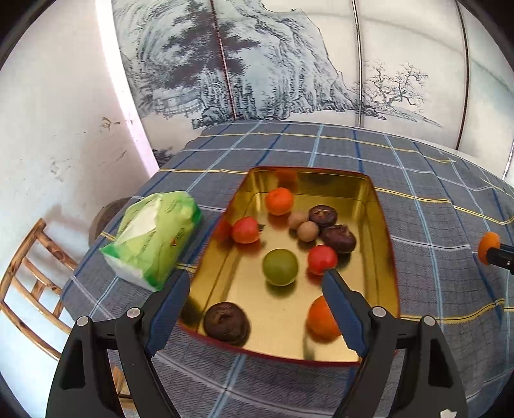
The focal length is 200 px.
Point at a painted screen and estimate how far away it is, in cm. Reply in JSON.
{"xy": [289, 63], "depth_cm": 52.9}
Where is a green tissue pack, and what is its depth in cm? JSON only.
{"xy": [154, 234], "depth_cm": 19.9}
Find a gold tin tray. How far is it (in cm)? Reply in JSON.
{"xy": [381, 225], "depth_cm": 18.6}
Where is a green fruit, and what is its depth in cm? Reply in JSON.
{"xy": [280, 267], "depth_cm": 18.0}
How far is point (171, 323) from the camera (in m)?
0.08
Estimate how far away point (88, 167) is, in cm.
62.3
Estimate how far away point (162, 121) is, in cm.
76.8
